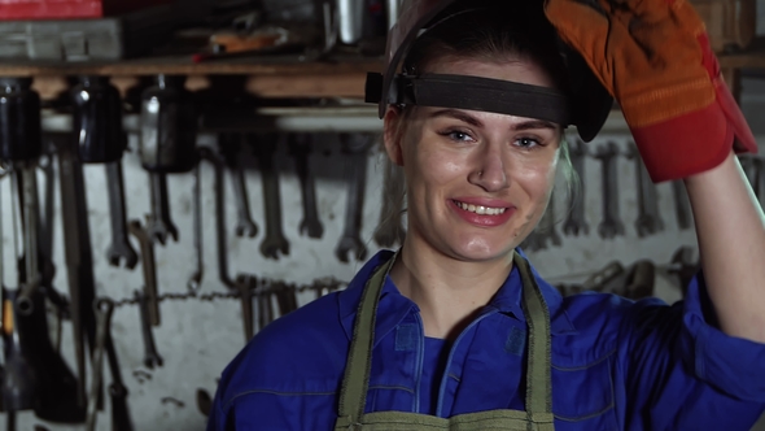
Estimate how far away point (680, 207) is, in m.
2.525
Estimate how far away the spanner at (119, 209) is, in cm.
271.9
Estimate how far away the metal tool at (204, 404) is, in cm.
284.1
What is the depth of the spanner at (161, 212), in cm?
266.4
